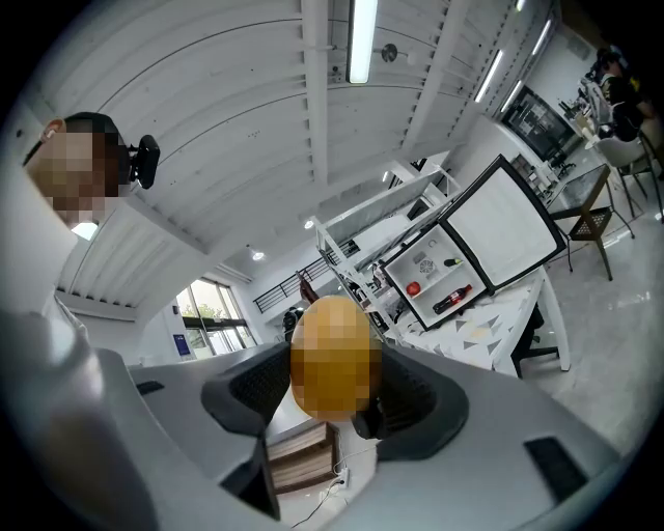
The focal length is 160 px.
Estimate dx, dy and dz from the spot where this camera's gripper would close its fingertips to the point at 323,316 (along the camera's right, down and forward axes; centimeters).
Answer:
(0.0, -1.7, 0.2)

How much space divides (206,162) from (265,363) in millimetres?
1801

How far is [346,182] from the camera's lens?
2.193 meters

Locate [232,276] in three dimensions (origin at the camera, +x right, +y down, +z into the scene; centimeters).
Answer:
(-413.2, 45.1, 589.7)

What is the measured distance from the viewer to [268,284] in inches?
268.25

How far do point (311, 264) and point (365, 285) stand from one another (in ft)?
19.125

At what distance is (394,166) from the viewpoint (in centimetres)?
236.9

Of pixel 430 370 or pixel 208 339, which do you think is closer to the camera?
pixel 430 370

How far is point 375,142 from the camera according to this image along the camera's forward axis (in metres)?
2.086

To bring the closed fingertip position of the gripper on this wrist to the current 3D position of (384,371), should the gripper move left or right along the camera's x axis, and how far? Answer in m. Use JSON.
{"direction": "right", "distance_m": 0.043}

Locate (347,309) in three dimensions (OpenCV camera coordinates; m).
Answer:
(0.011, 0.032, 0.112)

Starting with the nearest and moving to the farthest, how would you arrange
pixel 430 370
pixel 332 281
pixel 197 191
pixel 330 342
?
pixel 430 370 < pixel 330 342 < pixel 197 191 < pixel 332 281

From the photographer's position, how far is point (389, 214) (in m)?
2.130

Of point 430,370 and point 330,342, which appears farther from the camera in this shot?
point 330,342

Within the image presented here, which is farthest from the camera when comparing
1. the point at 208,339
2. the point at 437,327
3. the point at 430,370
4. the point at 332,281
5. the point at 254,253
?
the point at 332,281

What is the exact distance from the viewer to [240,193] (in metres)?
1.598

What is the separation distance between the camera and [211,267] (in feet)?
6.167

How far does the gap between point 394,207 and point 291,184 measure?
4.819 feet

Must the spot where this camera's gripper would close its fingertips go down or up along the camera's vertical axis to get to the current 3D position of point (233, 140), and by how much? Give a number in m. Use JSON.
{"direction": "up", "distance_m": 1.193}

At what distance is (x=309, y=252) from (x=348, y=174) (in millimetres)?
5055

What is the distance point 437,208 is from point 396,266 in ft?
3.721

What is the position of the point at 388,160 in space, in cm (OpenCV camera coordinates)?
(98.7, -185.5, 237.8)

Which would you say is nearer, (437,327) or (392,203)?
(437,327)

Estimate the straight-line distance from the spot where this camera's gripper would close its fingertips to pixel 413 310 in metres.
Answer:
0.850

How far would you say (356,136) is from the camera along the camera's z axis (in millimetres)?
1819

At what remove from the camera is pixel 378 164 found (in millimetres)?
2335

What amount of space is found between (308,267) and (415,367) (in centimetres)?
691.5
